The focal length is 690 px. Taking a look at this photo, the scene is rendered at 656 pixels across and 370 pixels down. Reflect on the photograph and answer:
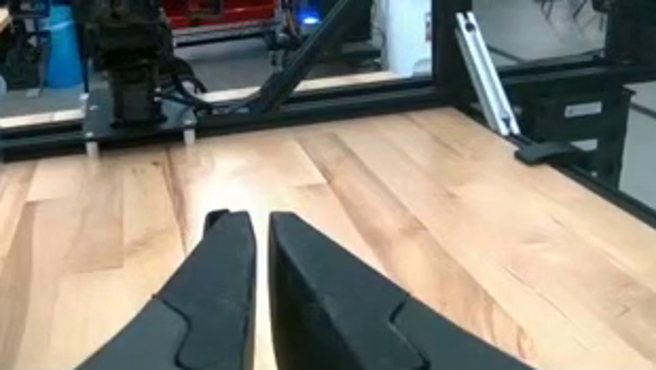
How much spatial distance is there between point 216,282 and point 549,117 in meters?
0.822

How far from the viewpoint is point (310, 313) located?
0.082m

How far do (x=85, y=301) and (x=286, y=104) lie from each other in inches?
15.91

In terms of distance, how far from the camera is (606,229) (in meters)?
0.540

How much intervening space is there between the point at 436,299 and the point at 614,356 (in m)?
0.100

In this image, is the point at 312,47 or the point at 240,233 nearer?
the point at 240,233

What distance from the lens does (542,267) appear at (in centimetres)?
49.4

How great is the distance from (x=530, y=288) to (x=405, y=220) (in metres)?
0.118

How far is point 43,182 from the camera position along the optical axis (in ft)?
2.130

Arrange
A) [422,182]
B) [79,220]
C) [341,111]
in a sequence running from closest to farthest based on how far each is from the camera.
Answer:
[79,220] < [422,182] < [341,111]

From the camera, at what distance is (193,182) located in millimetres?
640

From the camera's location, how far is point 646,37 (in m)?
0.867

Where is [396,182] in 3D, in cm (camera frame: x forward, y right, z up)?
(62.9, 5.7, 0.3)

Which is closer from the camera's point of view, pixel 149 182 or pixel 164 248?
pixel 164 248

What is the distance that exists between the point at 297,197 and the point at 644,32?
50.7 centimetres

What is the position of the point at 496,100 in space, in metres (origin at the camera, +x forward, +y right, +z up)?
(0.752, 0.170, 0.090)

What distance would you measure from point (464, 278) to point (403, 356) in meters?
0.425

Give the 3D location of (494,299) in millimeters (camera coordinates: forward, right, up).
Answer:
(458, 99, -70)

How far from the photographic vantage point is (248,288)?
80mm

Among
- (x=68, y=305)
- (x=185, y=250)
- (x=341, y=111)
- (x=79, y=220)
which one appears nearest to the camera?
(x=68, y=305)

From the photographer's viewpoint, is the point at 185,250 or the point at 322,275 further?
the point at 185,250

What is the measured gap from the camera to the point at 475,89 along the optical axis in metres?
0.813

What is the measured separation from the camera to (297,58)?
29.72 inches
